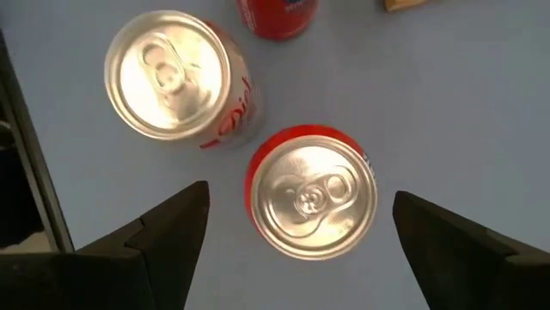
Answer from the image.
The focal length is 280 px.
If you slide a card upward over the picture from the bottom, which of the red can at 278,18 or the silver-and-red can at 312,194 disappears later?
the red can
Would a depth camera at this viewpoint give the silver-and-red can at 312,194 a lesser depth reading than the red can at 278,18?
yes
A gripper starting at the camera moves straight at a fixed speed. Which of the silver-and-red can at 312,194 or the red can at 278,18 takes less time to reach?
the silver-and-red can
